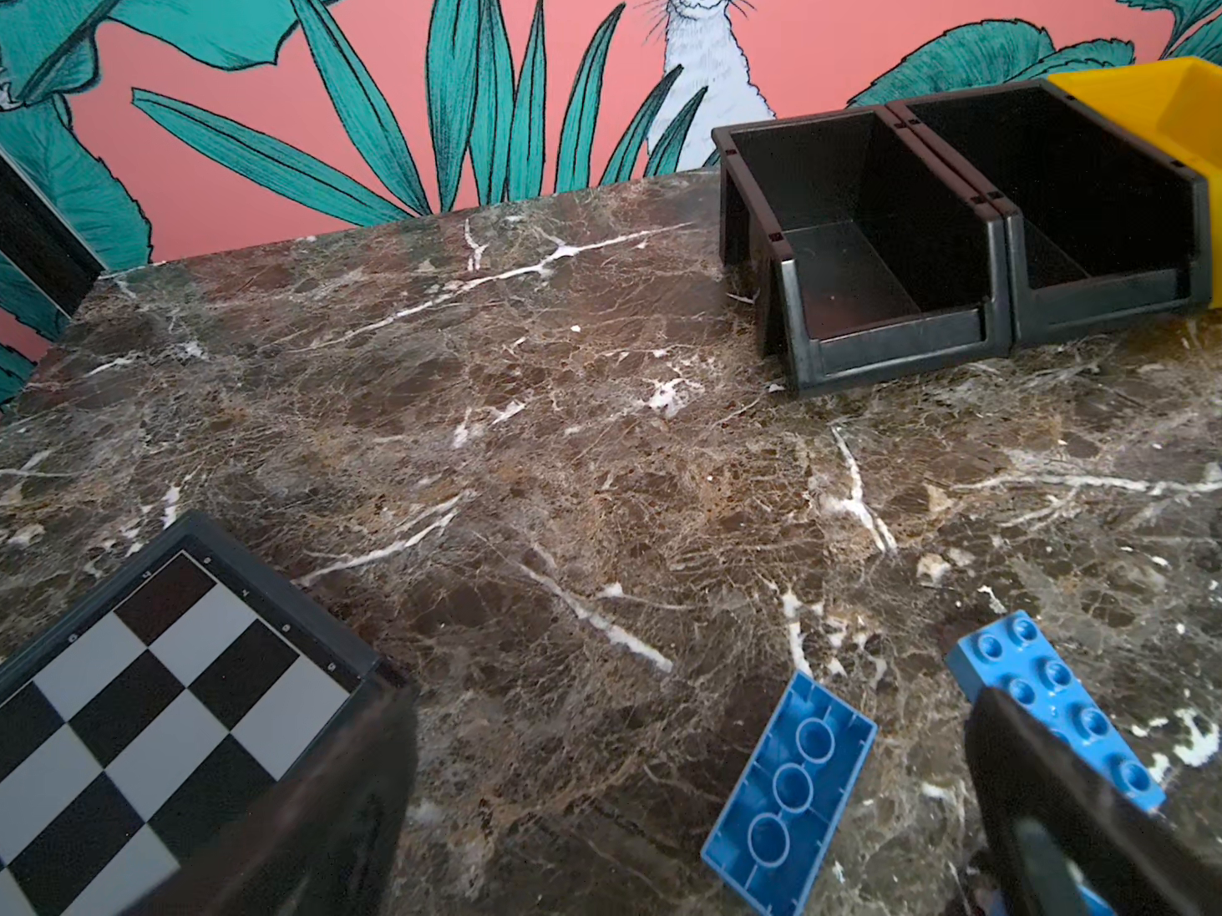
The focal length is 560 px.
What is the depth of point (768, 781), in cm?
19.1
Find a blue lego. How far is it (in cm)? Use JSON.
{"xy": [770, 837], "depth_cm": 18.0}
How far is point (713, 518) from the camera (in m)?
0.28
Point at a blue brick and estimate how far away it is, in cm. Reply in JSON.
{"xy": [1004, 656], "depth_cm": 20.9}
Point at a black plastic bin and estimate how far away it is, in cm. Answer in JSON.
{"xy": [864, 235], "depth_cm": 41.3}
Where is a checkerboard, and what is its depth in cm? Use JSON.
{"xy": [163, 719], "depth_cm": 19.4}
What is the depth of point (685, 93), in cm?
49.3
